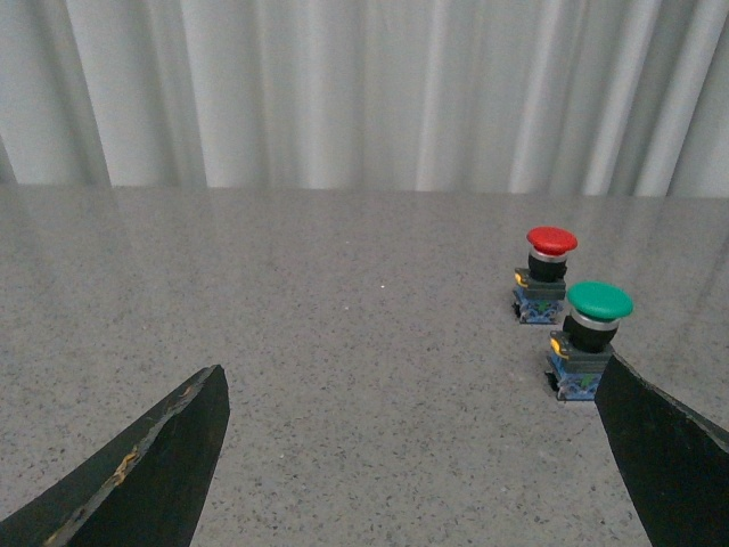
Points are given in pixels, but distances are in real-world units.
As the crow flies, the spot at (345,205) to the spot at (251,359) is 14 in.
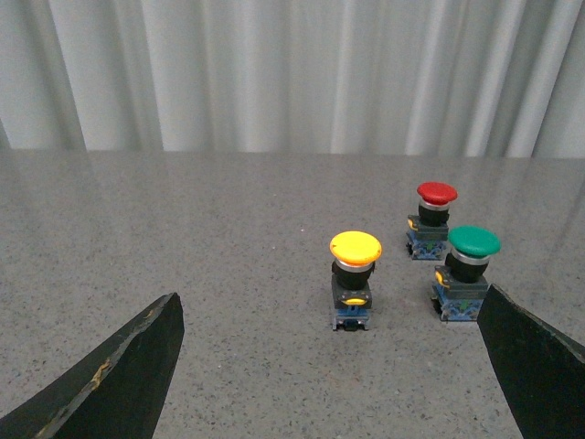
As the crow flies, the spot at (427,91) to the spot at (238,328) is 22 in.
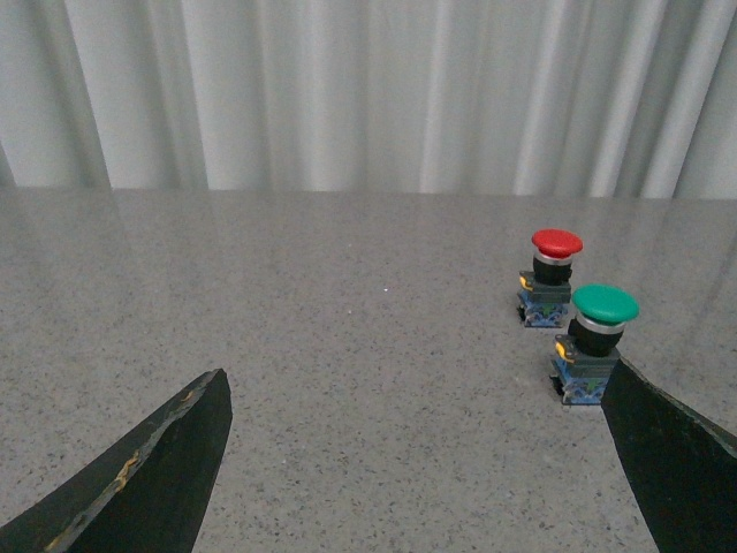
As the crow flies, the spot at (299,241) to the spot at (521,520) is 15 in.
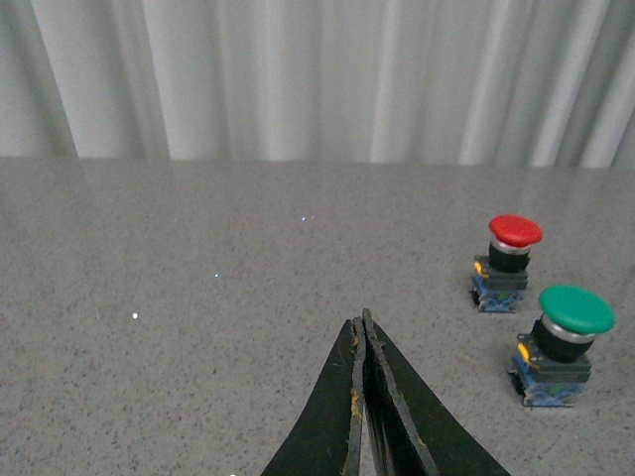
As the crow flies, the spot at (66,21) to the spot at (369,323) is 25 in.
